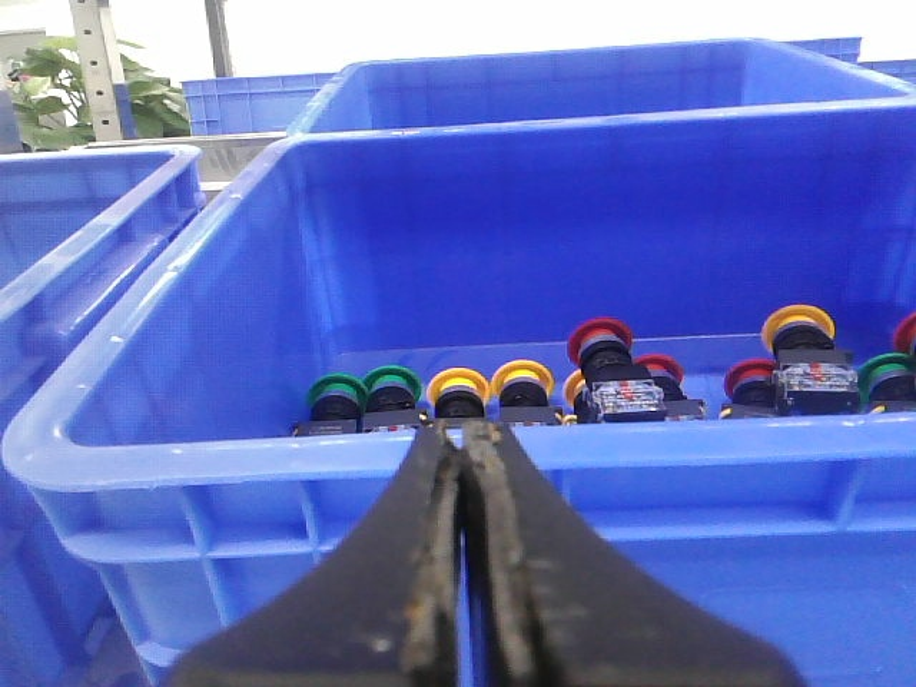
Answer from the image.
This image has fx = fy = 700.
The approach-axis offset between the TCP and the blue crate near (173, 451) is 5.4 centimetres.
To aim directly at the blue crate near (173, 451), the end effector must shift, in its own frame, down.
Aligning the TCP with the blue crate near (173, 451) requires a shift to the left.
